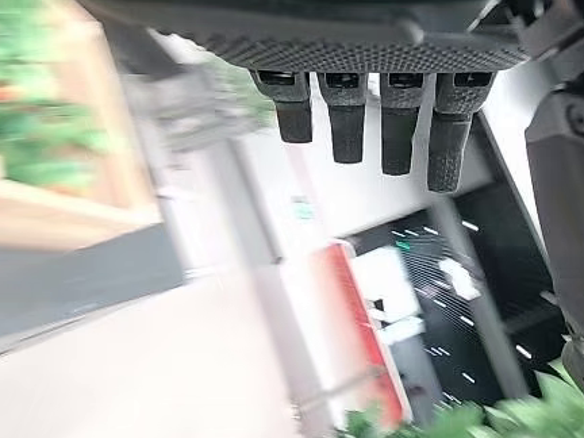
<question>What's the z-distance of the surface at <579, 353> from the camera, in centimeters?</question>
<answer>8.1</answer>
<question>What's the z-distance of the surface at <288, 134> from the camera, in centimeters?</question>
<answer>16.2</answer>
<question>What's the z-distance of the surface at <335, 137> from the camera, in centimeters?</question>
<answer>15.7</answer>
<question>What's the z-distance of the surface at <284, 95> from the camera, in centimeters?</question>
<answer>13.9</answer>
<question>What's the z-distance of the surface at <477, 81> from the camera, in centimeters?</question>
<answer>10.9</answer>
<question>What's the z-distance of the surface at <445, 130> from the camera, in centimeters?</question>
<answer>14.2</answer>
